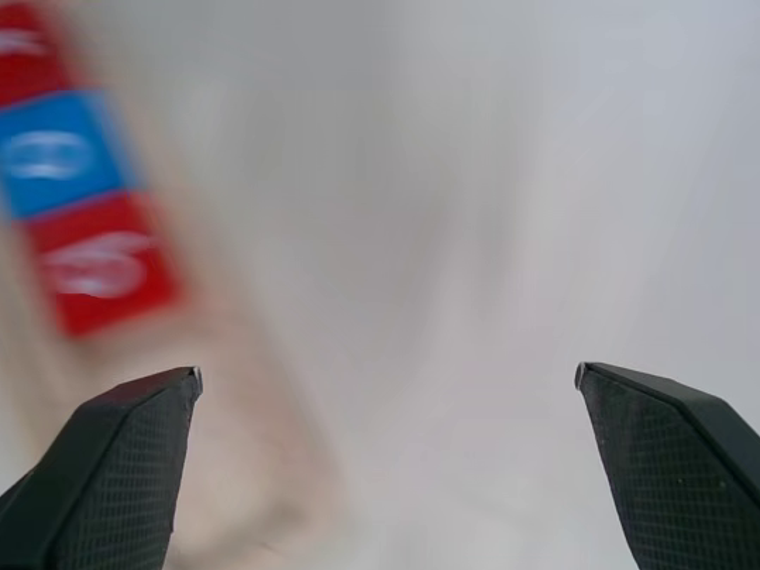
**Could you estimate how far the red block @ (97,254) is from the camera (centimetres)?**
14.2

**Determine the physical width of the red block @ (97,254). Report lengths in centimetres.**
3.0

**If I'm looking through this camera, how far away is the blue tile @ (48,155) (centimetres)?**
14.7

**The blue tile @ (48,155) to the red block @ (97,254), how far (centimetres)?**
3.2

